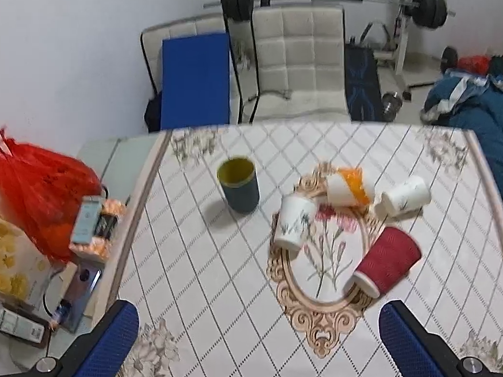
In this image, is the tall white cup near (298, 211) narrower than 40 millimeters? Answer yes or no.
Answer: no
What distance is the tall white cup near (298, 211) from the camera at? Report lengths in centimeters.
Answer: 50.6 centimeters
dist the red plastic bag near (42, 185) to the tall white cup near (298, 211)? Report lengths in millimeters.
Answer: 534 millimeters
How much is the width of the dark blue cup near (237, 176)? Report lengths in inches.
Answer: 2.5 inches
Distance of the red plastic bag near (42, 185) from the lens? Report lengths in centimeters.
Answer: 50.6 centimeters
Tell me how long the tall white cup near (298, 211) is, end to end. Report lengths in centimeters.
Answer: 9.9 centimeters
